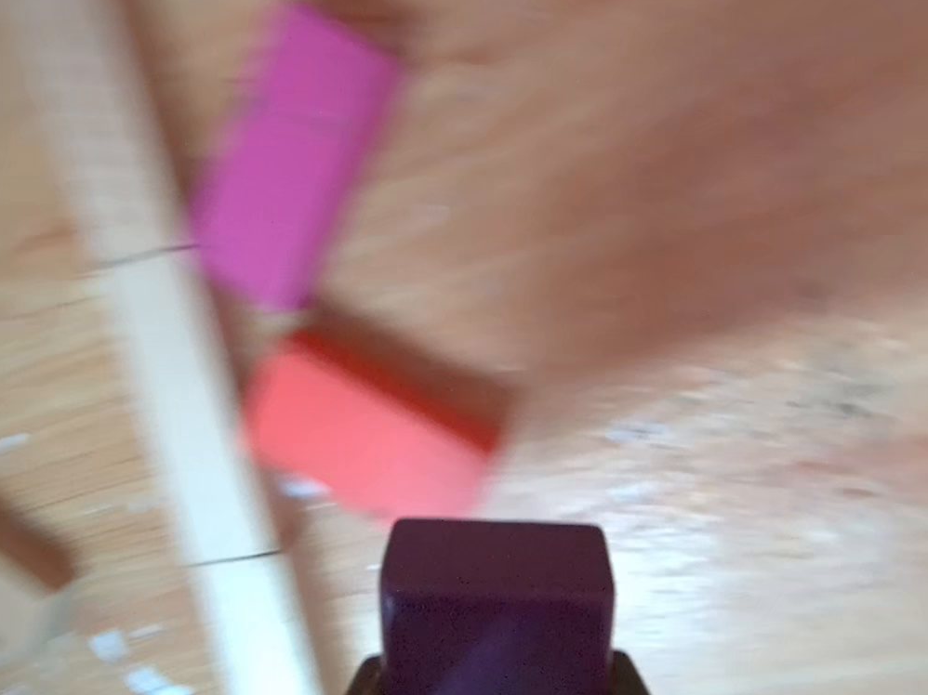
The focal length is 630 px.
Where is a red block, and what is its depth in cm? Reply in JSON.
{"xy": [395, 452], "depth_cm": 15.0}
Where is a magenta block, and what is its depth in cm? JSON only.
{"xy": [289, 154], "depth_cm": 14.3}
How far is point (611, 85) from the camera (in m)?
0.14
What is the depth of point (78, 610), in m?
0.20
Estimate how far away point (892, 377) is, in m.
0.14
